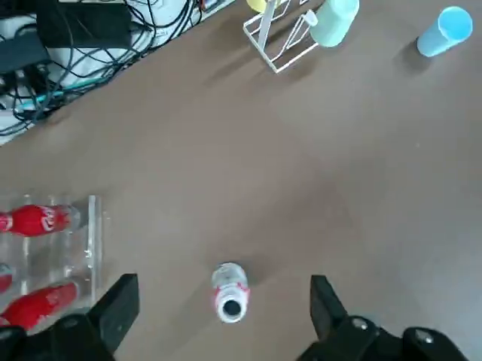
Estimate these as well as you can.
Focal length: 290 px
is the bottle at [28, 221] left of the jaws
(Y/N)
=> Y
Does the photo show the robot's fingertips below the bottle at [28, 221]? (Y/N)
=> Y.
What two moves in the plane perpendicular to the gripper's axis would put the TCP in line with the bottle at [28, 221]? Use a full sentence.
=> The alignment correction needed for the bottle at [28, 221] in the tool frame is 31.6 cm left and 4.0 cm down.
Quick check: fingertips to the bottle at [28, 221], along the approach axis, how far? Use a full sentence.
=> The along-axis distance from the fingertips to the bottle at [28, 221] works out to 26.9 cm.
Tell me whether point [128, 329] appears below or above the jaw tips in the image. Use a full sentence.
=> Point [128, 329] appears below the jaw tips in the image.
